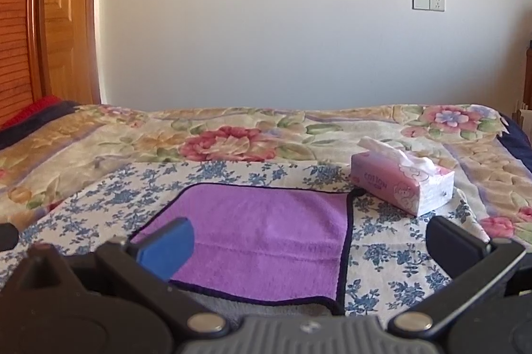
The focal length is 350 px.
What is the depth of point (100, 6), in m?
1.847
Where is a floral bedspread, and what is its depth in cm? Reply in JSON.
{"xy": [18, 184], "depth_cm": 58.5}
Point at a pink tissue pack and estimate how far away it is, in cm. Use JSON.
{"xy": [413, 184], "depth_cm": 50.1}
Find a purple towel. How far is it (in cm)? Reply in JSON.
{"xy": [263, 244], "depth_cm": 43.6}
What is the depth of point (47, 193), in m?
0.591
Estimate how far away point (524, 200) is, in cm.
57.4
